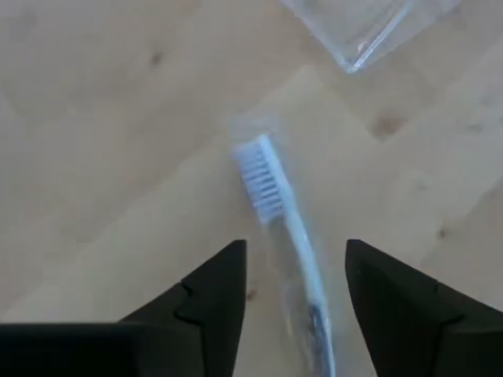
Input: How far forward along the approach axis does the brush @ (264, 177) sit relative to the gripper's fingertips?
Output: 3.2cm along the approach axis.
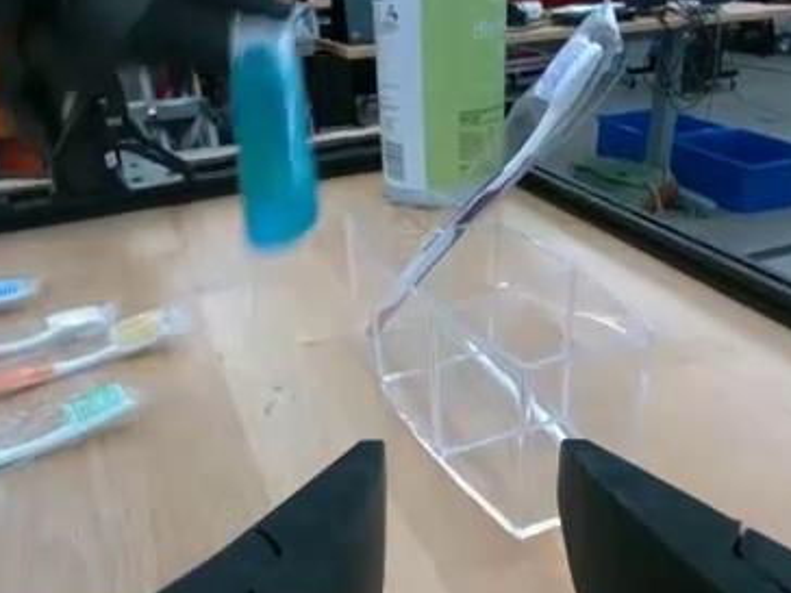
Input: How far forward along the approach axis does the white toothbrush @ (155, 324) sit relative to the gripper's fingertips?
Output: 30.1cm along the approach axis.
